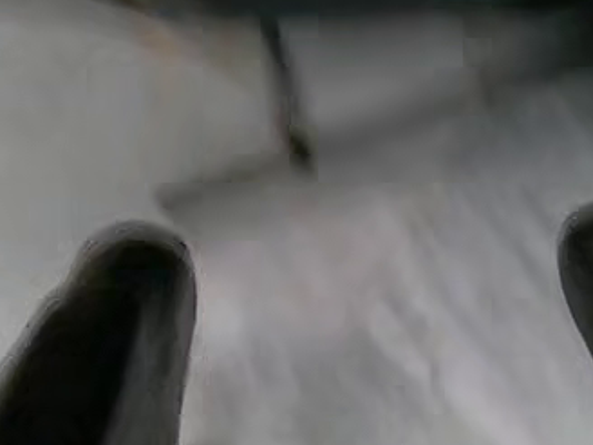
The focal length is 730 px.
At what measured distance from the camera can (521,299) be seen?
0.667 meters

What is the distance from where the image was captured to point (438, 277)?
663mm

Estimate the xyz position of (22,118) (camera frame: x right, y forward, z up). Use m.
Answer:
(-0.241, 0.653, 0.091)

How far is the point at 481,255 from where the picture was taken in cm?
67.0

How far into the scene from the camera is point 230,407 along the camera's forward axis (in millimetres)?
638

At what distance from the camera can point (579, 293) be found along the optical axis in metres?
0.097

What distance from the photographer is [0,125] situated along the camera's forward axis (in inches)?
25.66

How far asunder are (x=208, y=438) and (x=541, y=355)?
0.312 metres

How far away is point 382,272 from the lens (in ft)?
2.165

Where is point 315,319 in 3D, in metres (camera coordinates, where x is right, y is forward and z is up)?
(0.017, 0.651, -0.088)

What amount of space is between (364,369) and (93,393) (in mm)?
603

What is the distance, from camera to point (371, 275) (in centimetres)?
65.9

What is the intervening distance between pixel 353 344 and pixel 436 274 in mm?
100

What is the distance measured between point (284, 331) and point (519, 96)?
0.328 meters

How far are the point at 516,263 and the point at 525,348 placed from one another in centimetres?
7.9

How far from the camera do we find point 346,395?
2.117ft

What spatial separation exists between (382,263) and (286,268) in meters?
0.087

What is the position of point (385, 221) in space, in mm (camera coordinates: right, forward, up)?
(82, 667, 0)
